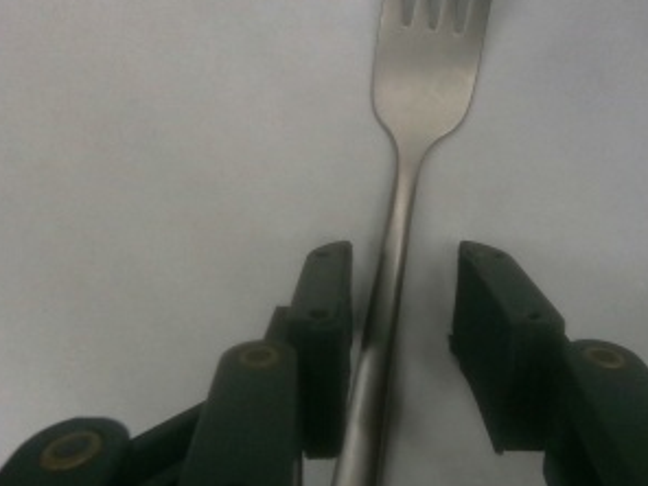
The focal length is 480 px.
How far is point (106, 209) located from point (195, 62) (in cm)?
4.2

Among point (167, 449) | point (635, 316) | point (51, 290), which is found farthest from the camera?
point (51, 290)

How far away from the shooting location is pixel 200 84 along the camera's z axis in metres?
0.118

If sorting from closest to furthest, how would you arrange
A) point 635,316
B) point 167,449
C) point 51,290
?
point 167,449, point 635,316, point 51,290

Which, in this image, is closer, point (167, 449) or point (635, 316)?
point (167, 449)

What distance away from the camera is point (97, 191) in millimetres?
123

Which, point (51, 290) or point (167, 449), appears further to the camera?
point (51, 290)

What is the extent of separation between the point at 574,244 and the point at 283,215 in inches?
2.68

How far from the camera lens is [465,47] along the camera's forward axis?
10.7 cm

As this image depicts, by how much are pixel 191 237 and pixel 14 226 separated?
4.7 cm

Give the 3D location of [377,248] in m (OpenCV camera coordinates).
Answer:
(0.013, 0.001, 0.112)

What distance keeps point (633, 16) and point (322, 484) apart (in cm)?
12.3

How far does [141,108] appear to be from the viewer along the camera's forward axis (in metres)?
0.121

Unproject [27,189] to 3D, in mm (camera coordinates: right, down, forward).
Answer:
(-74, -13, 126)

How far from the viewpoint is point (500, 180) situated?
0.107m

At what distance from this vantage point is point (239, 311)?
0.118 metres

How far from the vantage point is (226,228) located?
11.8cm

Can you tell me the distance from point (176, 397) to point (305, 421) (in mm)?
61

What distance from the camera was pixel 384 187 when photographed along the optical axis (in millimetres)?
112

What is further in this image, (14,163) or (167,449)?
(14,163)

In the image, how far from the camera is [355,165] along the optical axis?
113mm

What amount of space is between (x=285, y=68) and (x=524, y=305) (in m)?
0.079

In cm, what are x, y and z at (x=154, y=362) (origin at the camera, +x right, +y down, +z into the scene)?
(-4.2, 3.0, 12.1)
